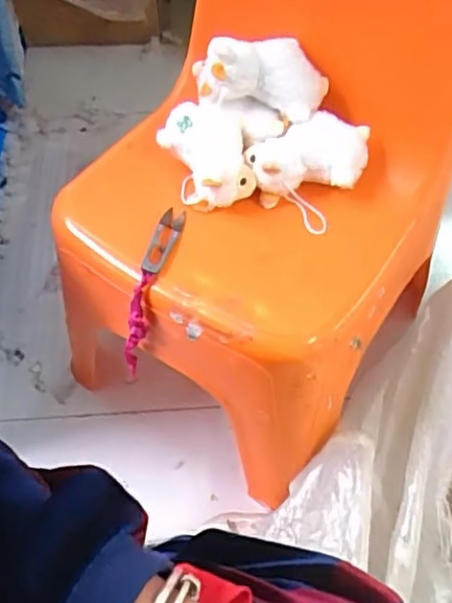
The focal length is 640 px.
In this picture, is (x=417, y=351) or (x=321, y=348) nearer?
(x=321, y=348)

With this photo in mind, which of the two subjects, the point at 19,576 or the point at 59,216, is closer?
the point at 19,576

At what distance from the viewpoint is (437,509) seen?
0.656m

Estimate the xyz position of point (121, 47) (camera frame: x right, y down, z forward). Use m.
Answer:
(-0.212, -0.514, 1.257)

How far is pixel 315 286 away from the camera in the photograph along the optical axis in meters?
0.594

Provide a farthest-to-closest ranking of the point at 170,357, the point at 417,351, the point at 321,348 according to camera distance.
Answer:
1. the point at 417,351
2. the point at 170,357
3. the point at 321,348

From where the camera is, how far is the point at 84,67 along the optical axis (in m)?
1.217

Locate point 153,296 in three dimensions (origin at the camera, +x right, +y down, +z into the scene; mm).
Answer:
(-67, -5, 585)

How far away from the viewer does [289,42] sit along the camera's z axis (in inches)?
24.57

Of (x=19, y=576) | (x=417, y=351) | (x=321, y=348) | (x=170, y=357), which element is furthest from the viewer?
(x=417, y=351)

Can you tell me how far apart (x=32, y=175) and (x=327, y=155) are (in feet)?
2.021

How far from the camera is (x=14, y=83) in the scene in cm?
100.4

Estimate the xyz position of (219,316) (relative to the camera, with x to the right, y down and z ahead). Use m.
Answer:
(-0.006, 0.013, 0.563)

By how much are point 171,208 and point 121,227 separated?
0.059 meters

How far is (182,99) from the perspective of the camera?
677 millimetres

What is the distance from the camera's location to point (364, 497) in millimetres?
640

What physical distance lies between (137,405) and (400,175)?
1.510ft

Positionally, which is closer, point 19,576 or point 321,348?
point 19,576

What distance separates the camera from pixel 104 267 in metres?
0.608

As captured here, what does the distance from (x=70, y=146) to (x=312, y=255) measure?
0.668m

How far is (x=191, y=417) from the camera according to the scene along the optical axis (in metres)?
0.858

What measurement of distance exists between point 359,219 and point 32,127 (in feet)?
2.332

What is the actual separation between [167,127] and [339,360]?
0.982 feet
